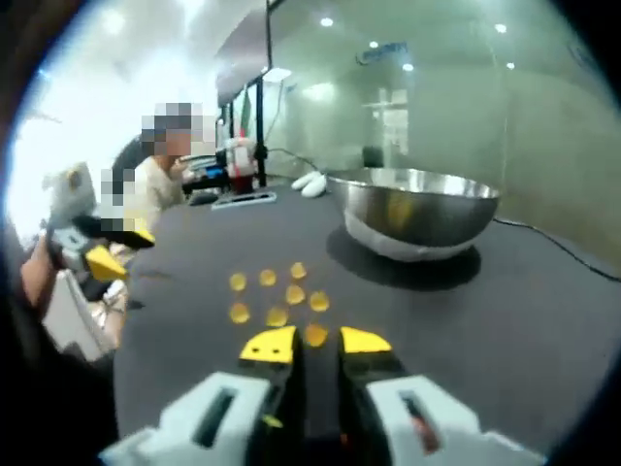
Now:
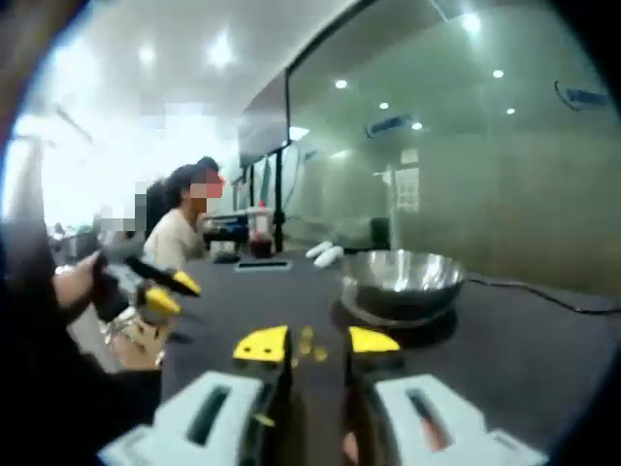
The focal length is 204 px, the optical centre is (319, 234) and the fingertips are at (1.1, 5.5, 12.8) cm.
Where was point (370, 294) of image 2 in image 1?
[386, 208]
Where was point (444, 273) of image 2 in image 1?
[470, 191]
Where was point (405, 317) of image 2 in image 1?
[430, 243]
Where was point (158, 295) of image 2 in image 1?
[100, 257]
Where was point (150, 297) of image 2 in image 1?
[91, 261]
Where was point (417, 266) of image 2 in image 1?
[435, 184]
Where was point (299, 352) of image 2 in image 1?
[288, 303]
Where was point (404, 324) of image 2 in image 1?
[428, 253]
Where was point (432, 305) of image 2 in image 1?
[463, 228]
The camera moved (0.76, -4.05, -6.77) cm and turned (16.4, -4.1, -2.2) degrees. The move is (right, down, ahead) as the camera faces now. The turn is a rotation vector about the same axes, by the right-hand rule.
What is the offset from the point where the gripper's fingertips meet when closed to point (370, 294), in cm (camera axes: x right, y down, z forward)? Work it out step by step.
Match in image 1: (386, 208)
Lens distortion: small
Corrected for the turn = (386, 208) rotated by (-16.4, 4.1, 2.2) degrees = (403, 270)
Shift in x = 403 - 370 = 33 px
Pixels from centre = 403 - 319 = 84 px
Depth = (focal length * move right - pixels from centre * move ahead) / shift = (204 * 0.76 - 84 * (-6.77)) / 33 = (155.04 - (-568.68)) / 33 = 723.72 / 33 = 21.9 cm
Right of the camera: about 5.8 cm
Down from the camera: about 6.8 cm
Offset = (right, down, depth) - fingertips = (5.8, 6.8, 21.9) - (1.1, 5.5, 12.8) = (4.7, 1.3, 9.1) cm
Would the fingertips close on that exact spot? no
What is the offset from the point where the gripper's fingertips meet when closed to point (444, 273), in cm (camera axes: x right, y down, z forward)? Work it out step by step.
Match in image 1: (470, 191)
Lens distortion: too large to triangulate
Depth by eye: about 27.7 cm
Right of the camera: about 20.1 cm
Down from the camera: about 6.2 cm
Offset = (right, down, depth) - fingertips = (20.1, 6.2, 27.7) - (1.1, 5.5, 12.8) = (19.0, 0.7, 14.9) cm
Would the fingertips close on that exact spot? no
